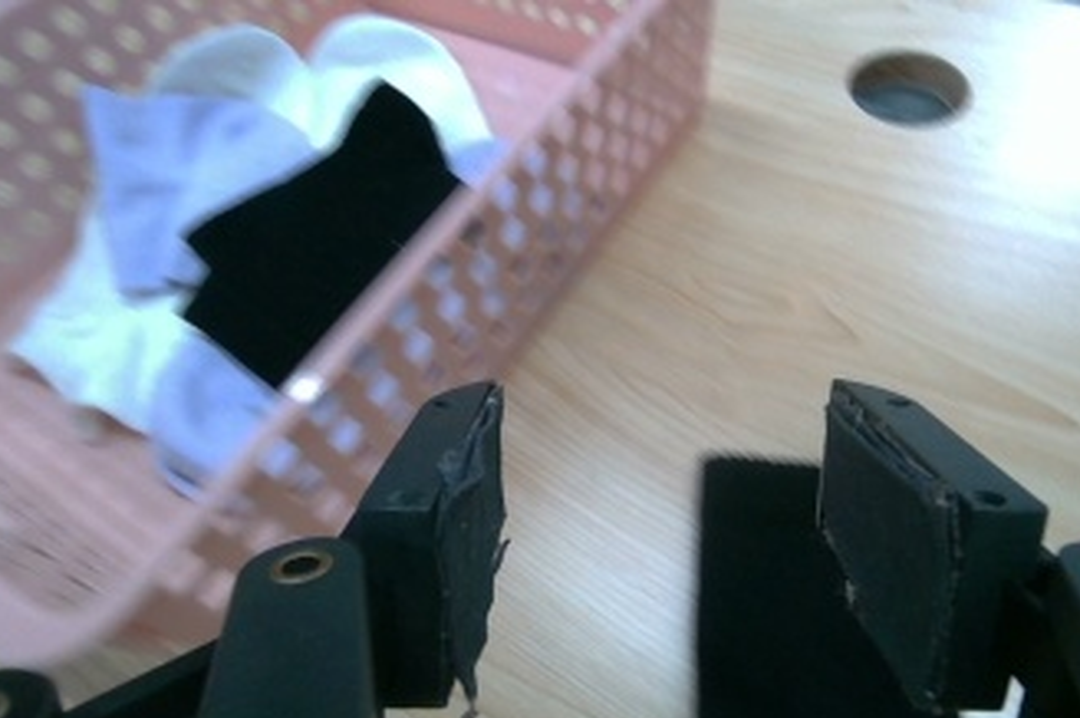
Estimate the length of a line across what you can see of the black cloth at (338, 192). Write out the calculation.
True size ≈ 12.1 cm
Edges: (208, 338), (417, 106)
Apparent size = √((417 - 208)² + (338 - 106)²) = 312 px
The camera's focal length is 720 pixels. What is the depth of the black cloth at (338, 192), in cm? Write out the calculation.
Depth = focal length × true size / apparent size = 720 × 12.1 / 312 = 27.9 cm
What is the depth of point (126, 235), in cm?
26.9
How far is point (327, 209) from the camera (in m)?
0.263
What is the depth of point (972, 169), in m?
0.278
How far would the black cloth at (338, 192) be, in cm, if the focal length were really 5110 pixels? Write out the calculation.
Depth = focal length × true size / apparent size = 5110 × 12.1 / 312 = 198.2 cm
